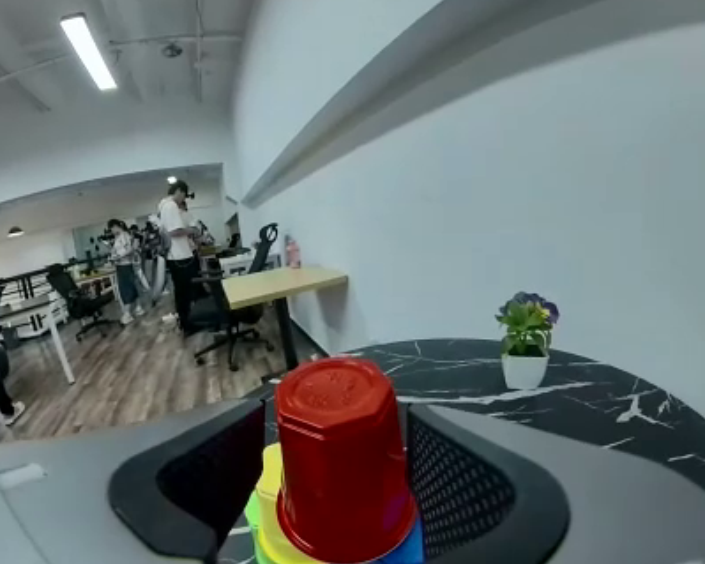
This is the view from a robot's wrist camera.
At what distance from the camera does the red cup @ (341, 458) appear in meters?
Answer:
~0.084 m
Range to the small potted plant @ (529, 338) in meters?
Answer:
~0.384 m
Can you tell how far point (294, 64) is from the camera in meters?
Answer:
~1.094 m
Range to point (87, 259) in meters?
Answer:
~3.230 m
